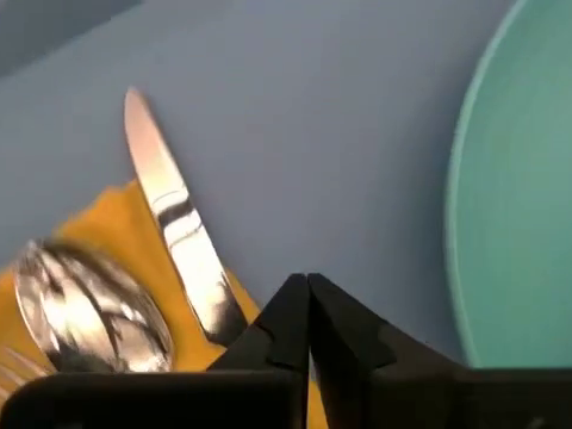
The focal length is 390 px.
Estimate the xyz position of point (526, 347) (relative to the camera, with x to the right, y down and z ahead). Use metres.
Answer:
(0.082, 0.046, 0.135)

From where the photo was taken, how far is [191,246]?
13.9 cm

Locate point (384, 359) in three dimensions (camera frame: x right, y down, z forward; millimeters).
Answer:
(15, 23, 61)

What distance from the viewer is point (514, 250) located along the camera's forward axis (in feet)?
0.46

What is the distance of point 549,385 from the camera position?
0.119 feet

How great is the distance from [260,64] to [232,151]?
0.04m

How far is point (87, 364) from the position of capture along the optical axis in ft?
0.41

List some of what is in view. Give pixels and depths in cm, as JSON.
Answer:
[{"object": "napkin", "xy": [109, 232], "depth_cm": 13.8}, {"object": "tray", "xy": [335, 142], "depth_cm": 14.3}, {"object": "knife", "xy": [174, 221], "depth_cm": 13.9}, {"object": "spoon", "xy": [97, 316], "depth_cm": 12.9}]

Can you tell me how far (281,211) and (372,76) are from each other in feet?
0.20

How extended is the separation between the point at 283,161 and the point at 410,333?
0.249ft

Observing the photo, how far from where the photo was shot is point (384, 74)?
146 millimetres

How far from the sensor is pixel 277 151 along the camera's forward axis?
14.2cm

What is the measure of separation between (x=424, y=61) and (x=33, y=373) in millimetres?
182

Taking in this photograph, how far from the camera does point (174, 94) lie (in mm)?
143

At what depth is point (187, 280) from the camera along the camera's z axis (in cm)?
13.8
